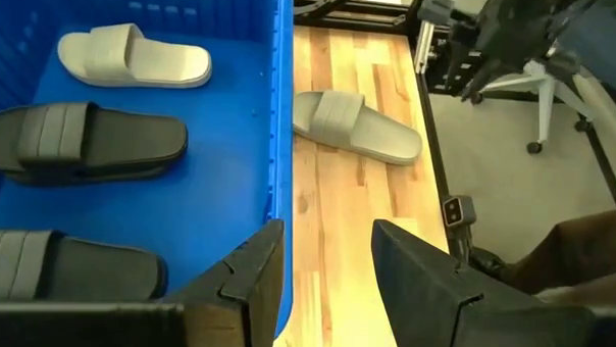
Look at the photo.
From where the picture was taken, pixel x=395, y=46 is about 28.9 in away.
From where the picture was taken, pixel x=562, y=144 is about 70.9 in away.
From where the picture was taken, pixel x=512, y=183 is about 65.0 in away.
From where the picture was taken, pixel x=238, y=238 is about 20.2 in away.
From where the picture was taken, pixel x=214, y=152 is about 22.2 in away.
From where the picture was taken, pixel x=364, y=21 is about 28.5 in away.
